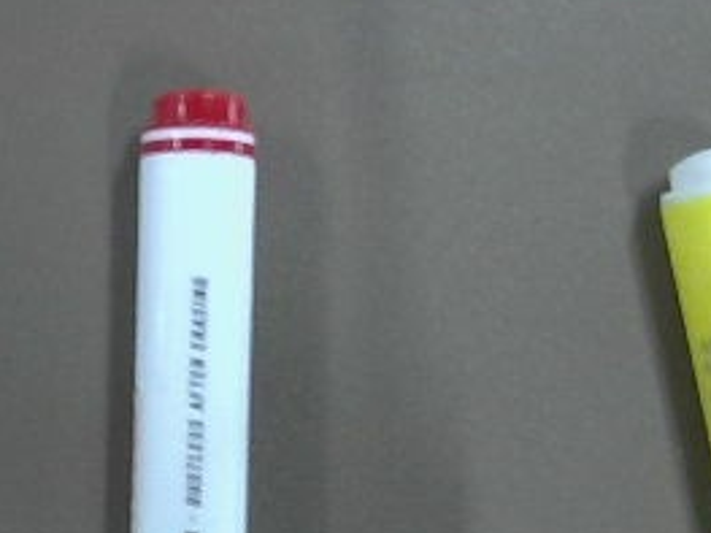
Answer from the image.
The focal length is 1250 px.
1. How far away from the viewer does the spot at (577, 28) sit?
I'd say 18.6 cm.
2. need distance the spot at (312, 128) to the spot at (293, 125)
Approximately 0.3 cm.
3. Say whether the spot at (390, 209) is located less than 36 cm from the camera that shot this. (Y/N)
Y
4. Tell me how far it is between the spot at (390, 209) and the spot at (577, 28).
Roughly 3.8 cm.
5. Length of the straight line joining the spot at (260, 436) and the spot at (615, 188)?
Roughly 6.2 cm in a straight line.
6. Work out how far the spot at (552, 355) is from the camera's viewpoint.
Close to 18.2 cm.
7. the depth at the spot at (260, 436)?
It's roughly 17.5 cm from the lens.
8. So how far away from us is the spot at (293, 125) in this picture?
Roughly 17.8 cm from the viewpoint.
